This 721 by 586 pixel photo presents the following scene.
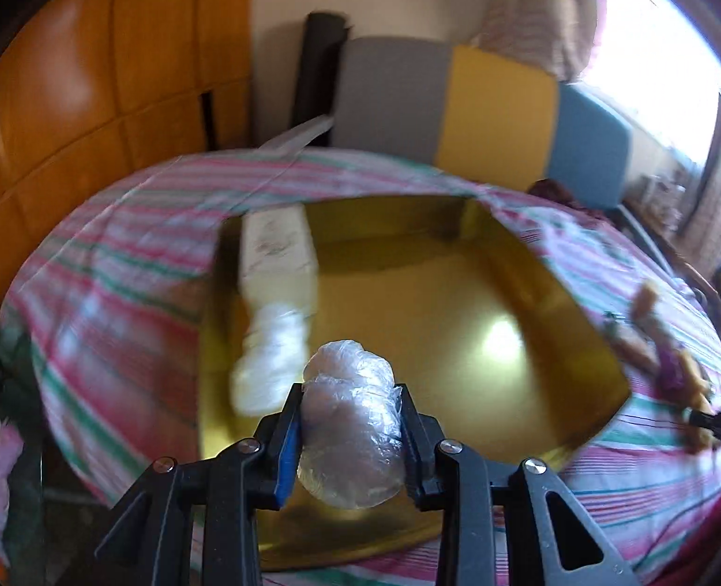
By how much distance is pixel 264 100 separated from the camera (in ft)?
3.605

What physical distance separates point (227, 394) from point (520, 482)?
0.169 m

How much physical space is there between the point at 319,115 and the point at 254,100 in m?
0.470

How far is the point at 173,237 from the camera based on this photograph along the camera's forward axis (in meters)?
0.312

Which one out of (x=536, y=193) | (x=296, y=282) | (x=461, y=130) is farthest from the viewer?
(x=461, y=130)

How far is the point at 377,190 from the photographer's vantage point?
16.18 inches

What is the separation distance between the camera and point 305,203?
26.8cm

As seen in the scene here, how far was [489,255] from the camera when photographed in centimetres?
29.8

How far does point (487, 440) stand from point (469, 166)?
3.004 feet

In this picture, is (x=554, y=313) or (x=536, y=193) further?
(x=536, y=193)

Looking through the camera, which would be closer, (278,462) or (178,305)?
(278,462)

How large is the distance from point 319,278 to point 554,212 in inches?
17.32

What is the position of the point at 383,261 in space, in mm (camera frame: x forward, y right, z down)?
(288, 23, -31)

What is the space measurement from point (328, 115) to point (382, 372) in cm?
104.8

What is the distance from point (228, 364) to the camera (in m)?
0.183

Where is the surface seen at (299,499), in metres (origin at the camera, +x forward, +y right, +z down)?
(0.134, -0.035, 0.120)

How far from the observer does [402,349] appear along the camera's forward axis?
217mm

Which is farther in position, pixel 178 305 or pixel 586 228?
pixel 586 228

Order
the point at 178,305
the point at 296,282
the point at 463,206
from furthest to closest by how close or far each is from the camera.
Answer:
1. the point at 463,206
2. the point at 178,305
3. the point at 296,282

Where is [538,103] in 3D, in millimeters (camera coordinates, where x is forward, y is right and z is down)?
(669, 596, -642)

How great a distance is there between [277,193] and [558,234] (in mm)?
447

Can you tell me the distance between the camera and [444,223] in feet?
1.059

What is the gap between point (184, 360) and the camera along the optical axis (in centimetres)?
19.3
